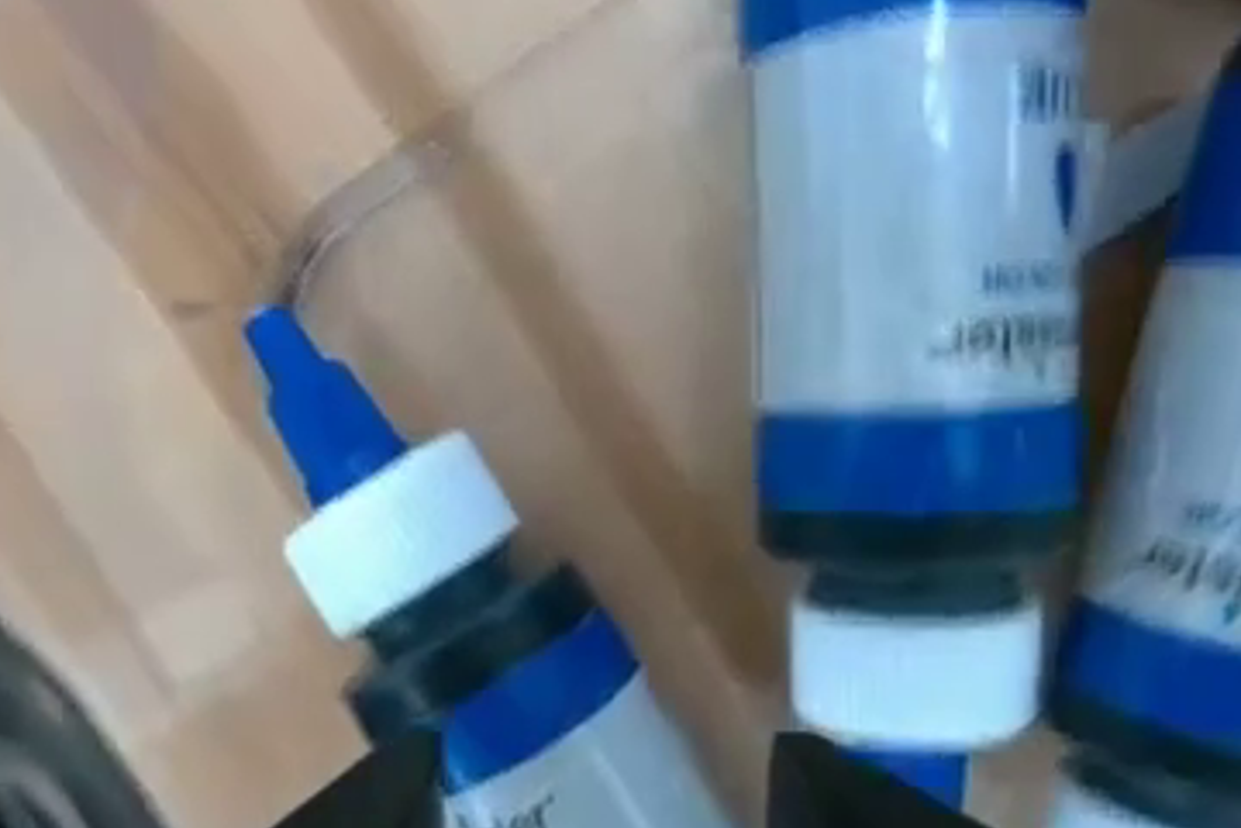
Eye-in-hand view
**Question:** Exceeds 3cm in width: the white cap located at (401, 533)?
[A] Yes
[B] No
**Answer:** B

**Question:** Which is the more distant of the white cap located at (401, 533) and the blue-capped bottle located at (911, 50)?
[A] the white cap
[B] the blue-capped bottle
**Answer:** A

